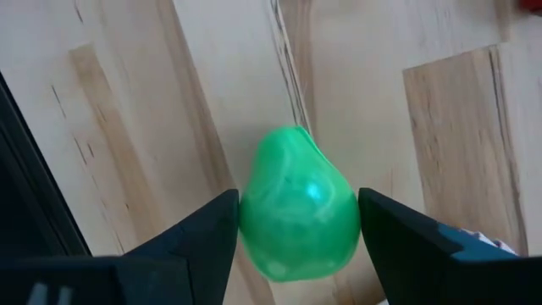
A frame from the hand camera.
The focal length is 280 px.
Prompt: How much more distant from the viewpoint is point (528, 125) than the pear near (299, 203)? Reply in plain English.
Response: How much farther point (528, 125) is than the pear near (299, 203) from the camera: 2.8 cm.

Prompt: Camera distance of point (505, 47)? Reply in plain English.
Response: From the viewpoint of this photo, point (505, 47) is 11.2 cm away.

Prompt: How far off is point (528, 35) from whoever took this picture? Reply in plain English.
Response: Seen from the camera, point (528, 35) lies at a depth of 11.1 cm.

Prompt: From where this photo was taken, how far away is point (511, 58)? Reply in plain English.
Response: By my estimate, point (511, 58) is 11.3 cm from the camera.

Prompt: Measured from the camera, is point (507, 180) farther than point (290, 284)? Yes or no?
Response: no

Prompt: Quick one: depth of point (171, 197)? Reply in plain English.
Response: From the viewpoint of this photo, point (171, 197) is 14.4 cm away.

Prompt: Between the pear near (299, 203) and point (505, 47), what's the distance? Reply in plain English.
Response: The Euclidean distance from the pear near (299, 203) to point (505, 47) measures 10.8 cm.

